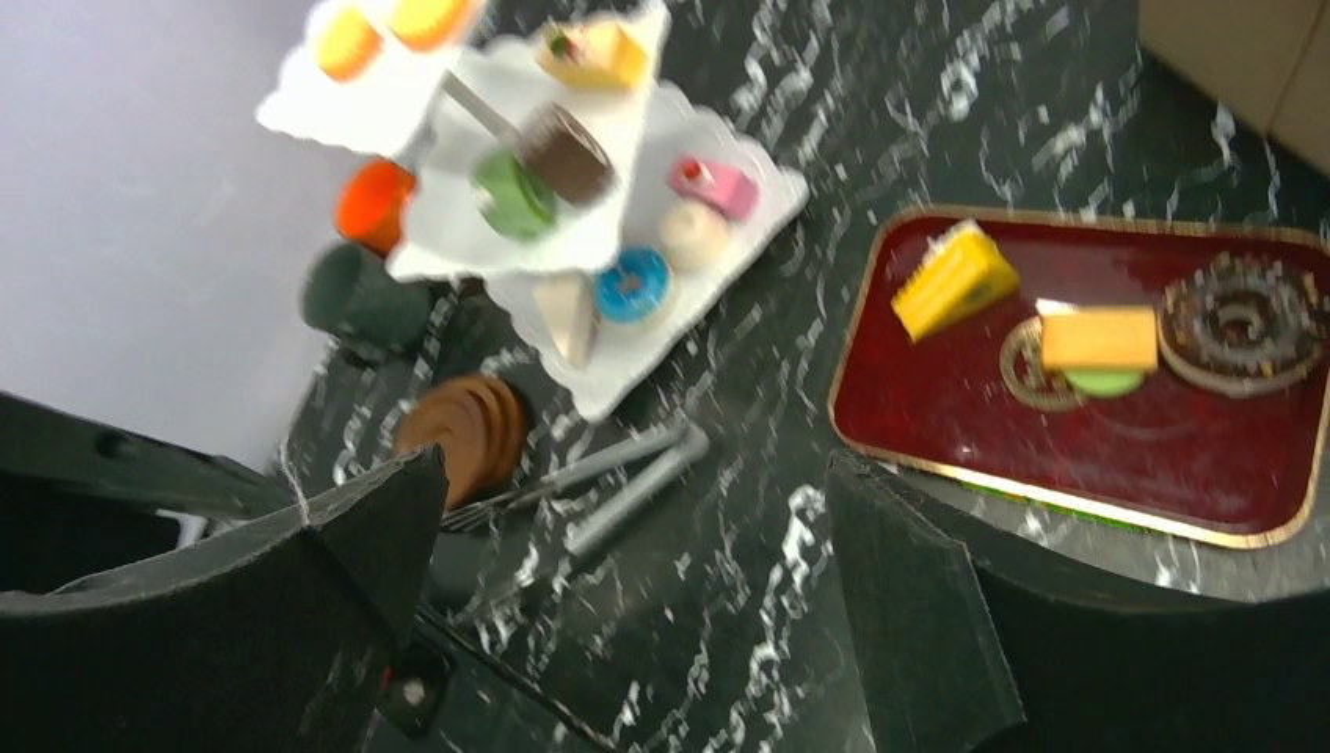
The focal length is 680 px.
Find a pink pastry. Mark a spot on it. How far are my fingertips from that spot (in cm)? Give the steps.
Where the fingertips would meet: pixel (630, 464), depth ≈ 14.9 cm
Pink pastry: pixel (708, 181), depth ≈ 51.6 cm
Ahead = object depth − fingertip depth = 51.6 − 14.9 = 36.7 cm
Right of the fingertips ≈ 4.0 cm
Down from the fingertips ≈ -17.1 cm
Total distance = √(ahead² + right² + down²) = √(36.7² + 4.0² + (-17.1)²) = 40.7 cm
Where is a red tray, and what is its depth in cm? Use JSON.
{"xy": [1180, 461], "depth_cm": 35.9}
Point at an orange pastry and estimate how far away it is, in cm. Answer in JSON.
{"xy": [348, 46], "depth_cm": 37.6}
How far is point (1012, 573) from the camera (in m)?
0.077
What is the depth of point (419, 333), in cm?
68.2
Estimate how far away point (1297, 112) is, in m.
0.347
